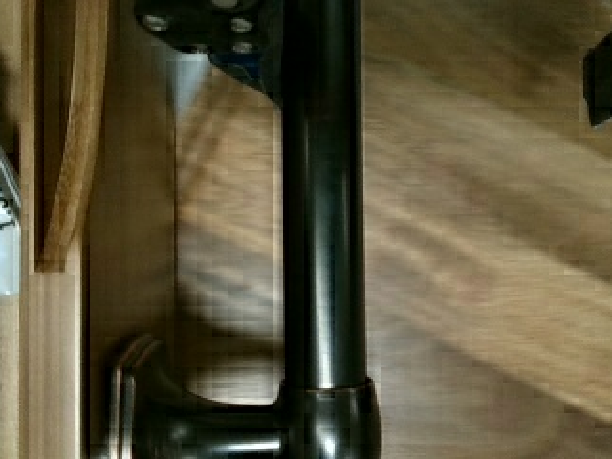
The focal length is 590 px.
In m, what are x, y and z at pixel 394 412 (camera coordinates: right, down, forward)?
(0.032, 0.067, 0.216)

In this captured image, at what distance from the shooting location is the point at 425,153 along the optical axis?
0.220m

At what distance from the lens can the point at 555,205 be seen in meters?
0.221

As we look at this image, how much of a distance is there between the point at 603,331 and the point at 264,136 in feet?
0.478

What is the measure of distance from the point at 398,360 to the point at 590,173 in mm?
101

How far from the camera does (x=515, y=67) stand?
0.729 feet

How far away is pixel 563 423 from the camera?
0.217 meters

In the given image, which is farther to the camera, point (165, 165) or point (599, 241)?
point (599, 241)

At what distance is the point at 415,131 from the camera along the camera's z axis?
220 mm

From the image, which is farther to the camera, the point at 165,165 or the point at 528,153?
the point at 528,153

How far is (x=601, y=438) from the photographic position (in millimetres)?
217

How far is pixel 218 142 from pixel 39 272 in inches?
3.97

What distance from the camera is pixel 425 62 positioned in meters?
0.222

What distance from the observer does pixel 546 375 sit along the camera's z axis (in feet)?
0.715

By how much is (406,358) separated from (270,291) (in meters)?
0.056

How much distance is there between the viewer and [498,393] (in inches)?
8.54

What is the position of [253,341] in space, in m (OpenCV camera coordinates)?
(-0.019, 0.040, 0.214)

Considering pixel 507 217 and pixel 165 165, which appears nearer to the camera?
pixel 165 165

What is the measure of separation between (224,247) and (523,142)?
11.8 cm

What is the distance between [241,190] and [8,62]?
96 mm

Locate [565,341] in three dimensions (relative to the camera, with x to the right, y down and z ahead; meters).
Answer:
(0.097, 0.042, 0.219)
